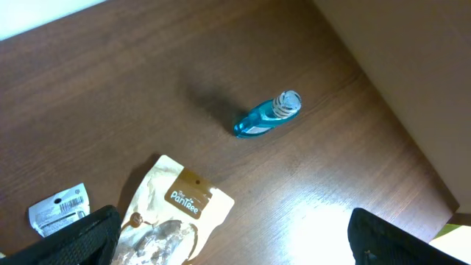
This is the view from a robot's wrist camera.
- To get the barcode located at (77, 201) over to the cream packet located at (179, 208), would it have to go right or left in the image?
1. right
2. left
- 1
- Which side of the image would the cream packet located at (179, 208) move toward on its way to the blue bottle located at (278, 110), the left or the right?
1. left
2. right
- 2
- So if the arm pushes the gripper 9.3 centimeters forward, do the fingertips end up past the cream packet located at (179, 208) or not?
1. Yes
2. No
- 2
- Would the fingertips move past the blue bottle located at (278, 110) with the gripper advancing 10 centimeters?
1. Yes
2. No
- 2
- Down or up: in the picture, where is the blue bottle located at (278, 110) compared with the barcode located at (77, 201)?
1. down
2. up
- 2
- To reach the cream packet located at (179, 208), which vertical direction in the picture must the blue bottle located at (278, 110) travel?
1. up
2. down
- 2
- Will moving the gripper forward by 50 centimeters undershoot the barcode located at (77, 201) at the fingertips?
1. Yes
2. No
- 2
